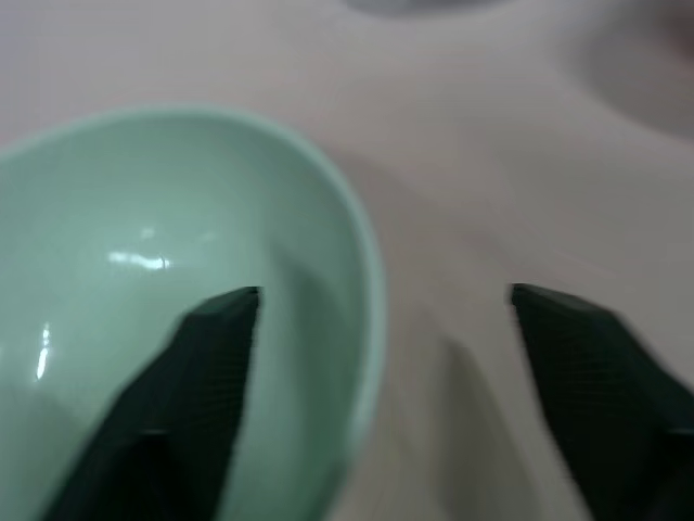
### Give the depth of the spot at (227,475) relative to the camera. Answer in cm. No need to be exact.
approximately 8 cm

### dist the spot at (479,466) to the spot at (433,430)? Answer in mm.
approximately 14 mm

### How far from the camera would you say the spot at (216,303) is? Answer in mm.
approximately 88 mm

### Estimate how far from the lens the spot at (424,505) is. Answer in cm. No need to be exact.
approximately 10 cm

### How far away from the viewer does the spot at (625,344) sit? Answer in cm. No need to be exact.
approximately 7 cm

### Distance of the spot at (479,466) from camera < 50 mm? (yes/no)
no

